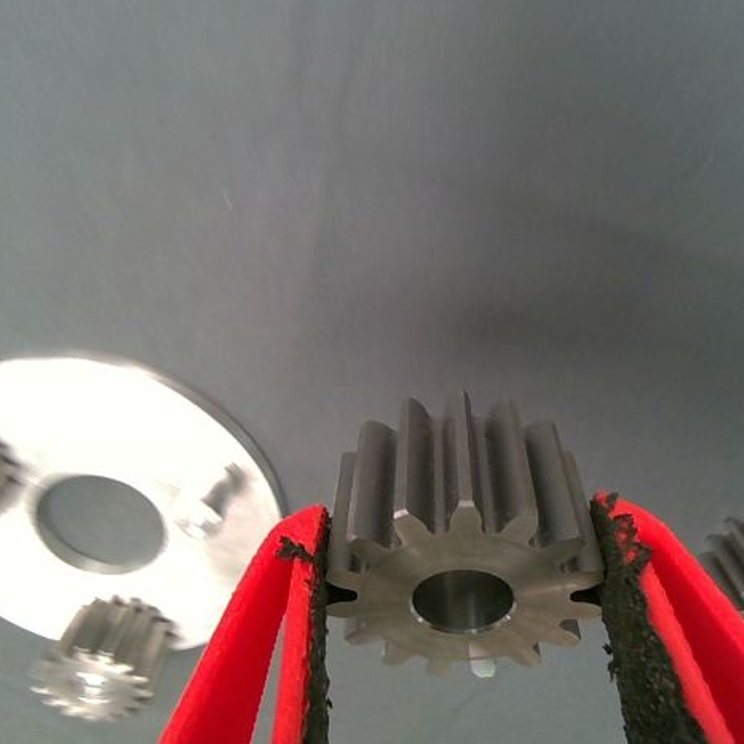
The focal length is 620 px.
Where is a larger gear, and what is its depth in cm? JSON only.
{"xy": [463, 540], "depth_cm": 8.2}
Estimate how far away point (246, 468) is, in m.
0.215
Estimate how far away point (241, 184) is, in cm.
18.1
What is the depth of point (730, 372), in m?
0.217
